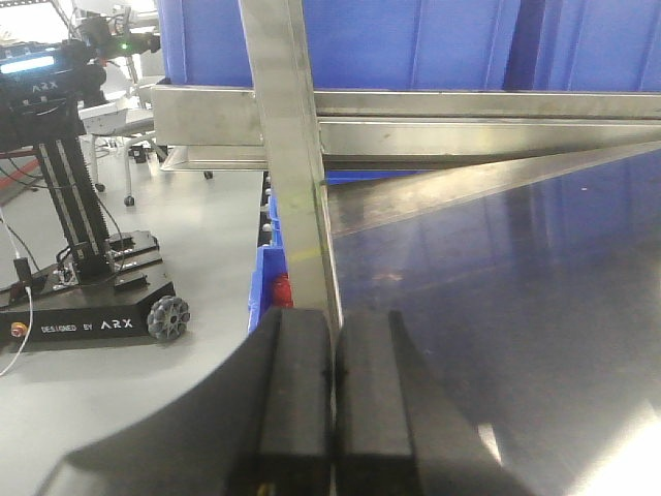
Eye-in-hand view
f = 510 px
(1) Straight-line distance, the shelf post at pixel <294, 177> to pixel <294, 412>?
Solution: Around 498 mm, point to point.
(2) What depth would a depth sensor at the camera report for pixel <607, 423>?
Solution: About 257 mm from the camera.
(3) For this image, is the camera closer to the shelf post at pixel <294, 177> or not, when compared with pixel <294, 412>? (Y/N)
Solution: N
